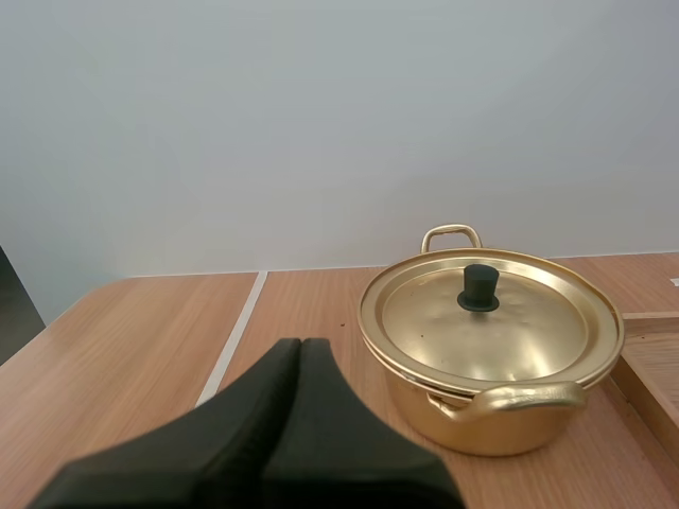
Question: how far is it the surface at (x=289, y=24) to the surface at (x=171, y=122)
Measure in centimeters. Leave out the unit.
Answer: 16.1

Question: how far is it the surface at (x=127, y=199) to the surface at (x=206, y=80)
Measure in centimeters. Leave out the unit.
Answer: 17.4

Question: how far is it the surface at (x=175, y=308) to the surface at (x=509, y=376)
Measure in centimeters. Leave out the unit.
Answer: 36.2

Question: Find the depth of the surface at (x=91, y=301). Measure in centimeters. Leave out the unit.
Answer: 48.3

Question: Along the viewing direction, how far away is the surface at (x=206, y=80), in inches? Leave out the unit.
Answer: 16.4

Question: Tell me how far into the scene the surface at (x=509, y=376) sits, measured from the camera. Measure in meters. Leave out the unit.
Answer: 0.227

